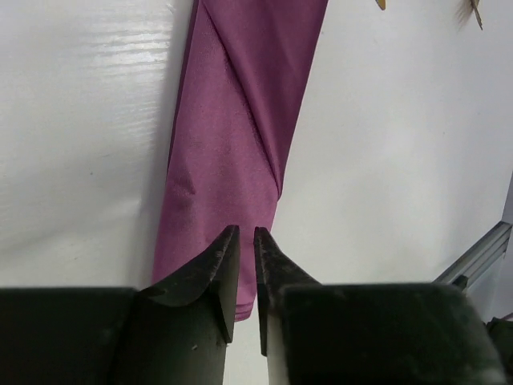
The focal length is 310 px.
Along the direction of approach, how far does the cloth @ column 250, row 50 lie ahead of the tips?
0.088m

